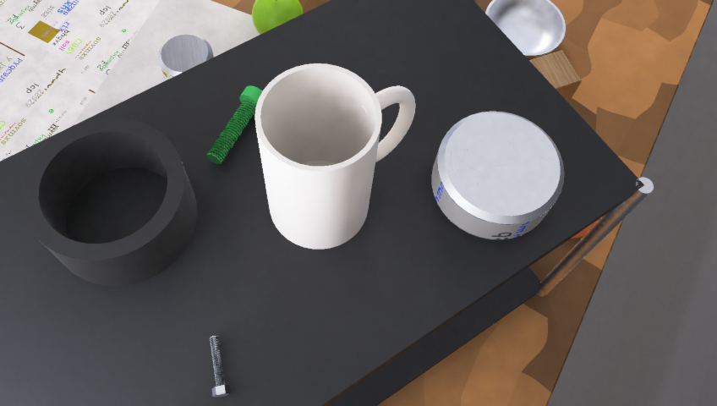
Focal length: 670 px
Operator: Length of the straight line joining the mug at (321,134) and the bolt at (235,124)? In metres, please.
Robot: 0.069 metres.
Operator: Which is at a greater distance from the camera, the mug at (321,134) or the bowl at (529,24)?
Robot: The bowl.
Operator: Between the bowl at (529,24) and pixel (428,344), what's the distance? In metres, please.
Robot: 0.438 metres.
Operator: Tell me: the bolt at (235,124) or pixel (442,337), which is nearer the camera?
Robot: The bolt at (235,124).
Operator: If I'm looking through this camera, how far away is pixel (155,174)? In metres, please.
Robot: 0.466 metres.
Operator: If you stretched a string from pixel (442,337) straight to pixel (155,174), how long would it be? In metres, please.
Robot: 0.338 metres.
